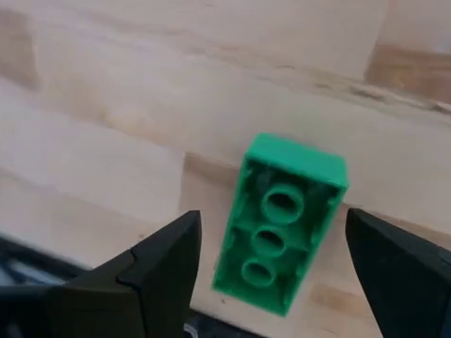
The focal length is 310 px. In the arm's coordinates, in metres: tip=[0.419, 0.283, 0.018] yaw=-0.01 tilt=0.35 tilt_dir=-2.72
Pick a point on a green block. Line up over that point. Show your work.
Green block: at (293, 182)
Going straight down, the gripper lands at: (277, 220)
Gap right in the image ≈ 0.005 m
Gap up in the image ≈ 0.018 m
Image right, in the arm's axes = (cos(yaw), sin(yaw)) = (cos(-0.01), sin(-0.01)) = (1.000, -0.010)
Image up, in the arm's axes = (-sin(yaw), cos(yaw)) = (0.010, 1.000)
Move = gap right × image right + gap up × image up = 0.005 × (1.000, -0.010) + 0.018 × (0.010, 1.000) = (0.005, 0.018) m
New position = tip + move = (0.419, 0.283) + (0.005, 0.018) = (0.424, 0.301) m
Length of the move = √(0.005² + 0.018²) = 0.019 m
Already lined up (within 0.02 m)? 0.019 < 0.02, so yes
